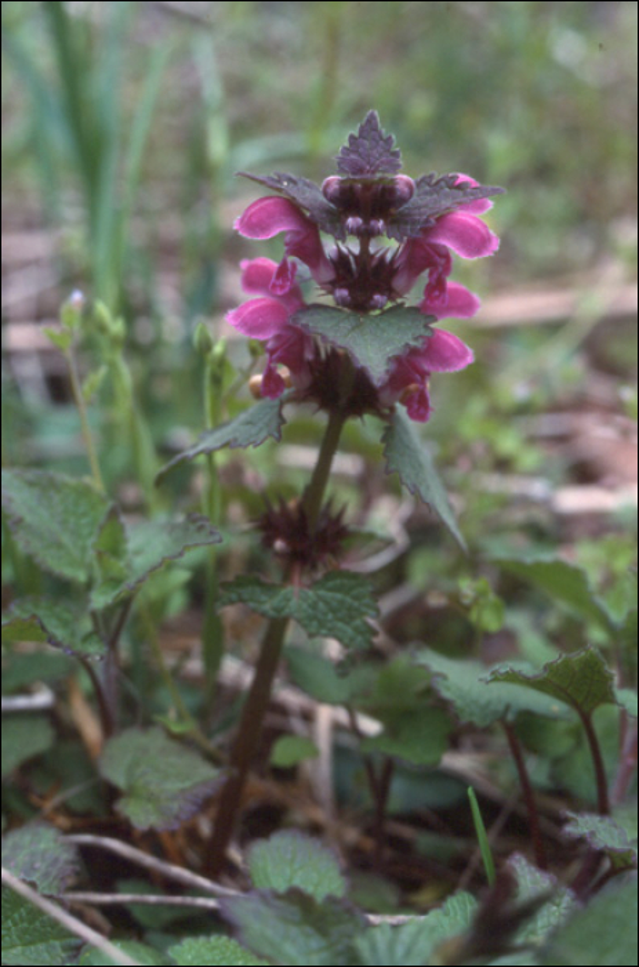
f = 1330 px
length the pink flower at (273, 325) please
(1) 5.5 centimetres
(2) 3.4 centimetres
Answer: 2
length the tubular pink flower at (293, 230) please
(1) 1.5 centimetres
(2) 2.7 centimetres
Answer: 2
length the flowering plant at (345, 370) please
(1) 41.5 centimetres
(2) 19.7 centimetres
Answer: 2
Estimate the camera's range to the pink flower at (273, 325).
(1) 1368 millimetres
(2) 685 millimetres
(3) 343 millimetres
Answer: 3
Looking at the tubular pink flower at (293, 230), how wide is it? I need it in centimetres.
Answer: 1.0 centimetres
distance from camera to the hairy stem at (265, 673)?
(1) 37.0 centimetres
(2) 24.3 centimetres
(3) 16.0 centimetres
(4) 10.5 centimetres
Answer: 1
